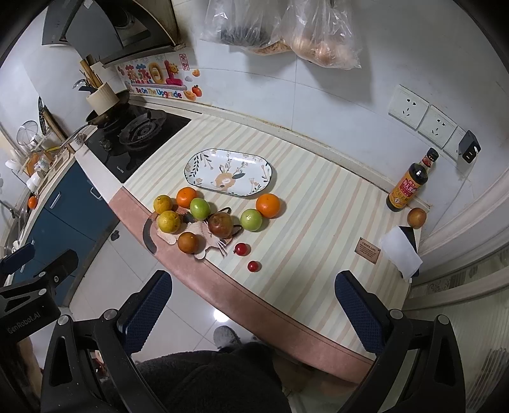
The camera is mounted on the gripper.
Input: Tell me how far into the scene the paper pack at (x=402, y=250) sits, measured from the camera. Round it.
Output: 0.44 meters
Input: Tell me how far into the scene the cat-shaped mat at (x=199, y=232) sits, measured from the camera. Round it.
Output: 0.52 meters
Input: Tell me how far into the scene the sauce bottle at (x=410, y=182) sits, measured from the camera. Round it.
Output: 0.40 meters
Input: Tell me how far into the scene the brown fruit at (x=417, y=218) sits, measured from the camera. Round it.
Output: 0.44 meters
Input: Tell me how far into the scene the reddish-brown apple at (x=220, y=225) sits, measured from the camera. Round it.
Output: 0.47 meters
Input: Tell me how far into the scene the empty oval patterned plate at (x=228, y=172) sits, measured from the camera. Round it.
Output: 0.60 meters
